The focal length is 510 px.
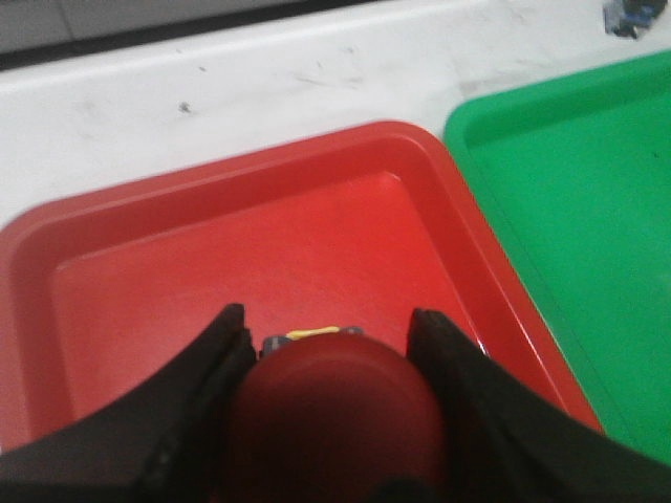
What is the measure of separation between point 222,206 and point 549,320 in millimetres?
194

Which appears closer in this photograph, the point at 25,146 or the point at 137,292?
the point at 137,292

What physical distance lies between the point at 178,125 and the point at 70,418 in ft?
0.60

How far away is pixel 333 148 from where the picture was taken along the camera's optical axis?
0.31 meters

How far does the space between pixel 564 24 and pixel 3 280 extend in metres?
0.44

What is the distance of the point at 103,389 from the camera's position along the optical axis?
25.7cm

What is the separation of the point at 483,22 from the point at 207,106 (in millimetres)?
234

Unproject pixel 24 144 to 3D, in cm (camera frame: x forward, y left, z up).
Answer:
(31.5, 19.0, 5.1)

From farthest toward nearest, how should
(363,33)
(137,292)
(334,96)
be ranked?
(363,33)
(334,96)
(137,292)

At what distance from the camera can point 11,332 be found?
0.24 meters

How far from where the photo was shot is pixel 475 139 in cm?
34.9

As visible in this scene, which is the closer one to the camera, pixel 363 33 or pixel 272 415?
pixel 272 415

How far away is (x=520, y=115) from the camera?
0.35 m

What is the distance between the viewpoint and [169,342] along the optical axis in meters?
0.27

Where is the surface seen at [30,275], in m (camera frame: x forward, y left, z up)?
(0.262, 0.154, -0.024)

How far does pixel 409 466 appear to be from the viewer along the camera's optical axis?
0.09 metres

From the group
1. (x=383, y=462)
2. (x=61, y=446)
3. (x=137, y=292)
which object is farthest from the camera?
(x=137, y=292)

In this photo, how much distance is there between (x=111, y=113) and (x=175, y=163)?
5.6 centimetres

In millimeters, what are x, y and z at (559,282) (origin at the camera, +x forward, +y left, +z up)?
(321, -138, -34)

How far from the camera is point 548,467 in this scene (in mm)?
64

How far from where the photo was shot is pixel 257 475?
0.09 meters
